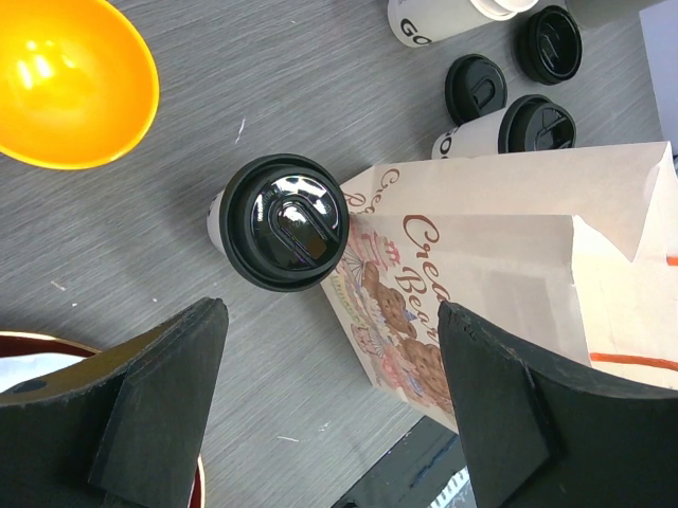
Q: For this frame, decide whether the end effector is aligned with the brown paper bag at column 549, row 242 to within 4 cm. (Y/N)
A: N.
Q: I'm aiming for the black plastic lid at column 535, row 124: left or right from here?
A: Right.
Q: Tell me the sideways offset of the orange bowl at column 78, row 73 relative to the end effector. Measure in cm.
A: Left 17 cm.
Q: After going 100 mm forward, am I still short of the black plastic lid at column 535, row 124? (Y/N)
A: Y.
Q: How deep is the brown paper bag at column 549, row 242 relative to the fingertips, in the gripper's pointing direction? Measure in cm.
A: 3 cm.
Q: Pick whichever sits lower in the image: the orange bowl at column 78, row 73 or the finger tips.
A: The finger tips.
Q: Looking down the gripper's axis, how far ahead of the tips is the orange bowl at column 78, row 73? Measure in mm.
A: 195 mm.
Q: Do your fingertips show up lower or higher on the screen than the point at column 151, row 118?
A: Lower.
